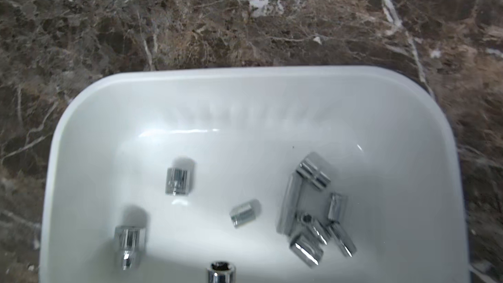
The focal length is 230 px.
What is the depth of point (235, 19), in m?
0.225
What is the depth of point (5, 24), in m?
0.245
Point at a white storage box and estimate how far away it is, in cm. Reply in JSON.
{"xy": [248, 73], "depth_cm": 14.7}
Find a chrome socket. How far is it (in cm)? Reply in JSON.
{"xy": [222, 279], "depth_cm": 9.0}
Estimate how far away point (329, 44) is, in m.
0.214
